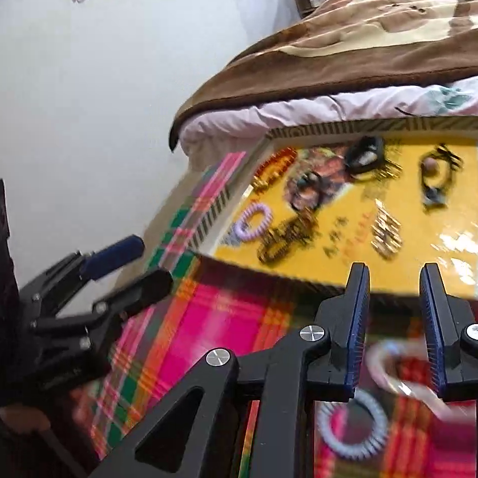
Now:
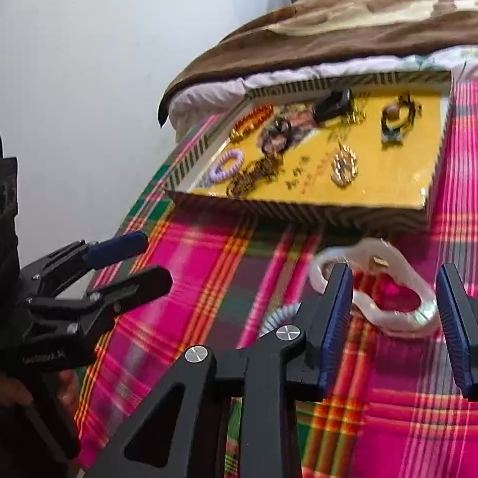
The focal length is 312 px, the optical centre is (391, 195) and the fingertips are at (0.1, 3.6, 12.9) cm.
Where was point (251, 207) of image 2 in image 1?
[288, 277]
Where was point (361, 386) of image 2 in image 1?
[422, 463]
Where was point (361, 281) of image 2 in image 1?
[417, 367]
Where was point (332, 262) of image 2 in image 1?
[392, 356]
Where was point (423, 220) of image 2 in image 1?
[476, 299]
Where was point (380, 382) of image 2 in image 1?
[440, 459]
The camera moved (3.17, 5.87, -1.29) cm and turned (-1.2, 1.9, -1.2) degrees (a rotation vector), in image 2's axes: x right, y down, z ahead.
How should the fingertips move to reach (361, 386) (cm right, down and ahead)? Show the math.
In image 1: (422, 463)
Lens distortion: too large to triangulate
Depth by eye ~ 16.8 cm
Right of the camera ~ -1.9 cm
Down from the camera ~ 12.0 cm
Offset = (right, down, depth) - fingertips = (-1.9, 12.0, 16.8) - (0.1, 3.6, 12.9) = (-2.0, 8.4, 3.9) cm
Would closing now pinch that exact spot? no
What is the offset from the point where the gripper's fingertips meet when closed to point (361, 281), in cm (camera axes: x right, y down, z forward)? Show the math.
In image 1: (417, 367)
Lens distortion: too large to triangulate
Depth by eye ~ 22.3 cm
Right of the camera ~ -2.2 cm
Down from the camera ~ 6.3 cm
Offset = (right, down, depth) - fingertips = (-2.2, 6.3, 22.3) - (0.1, 3.6, 12.9) = (-2.3, 2.7, 9.4) cm
Would closing now pinch that exact spot? no
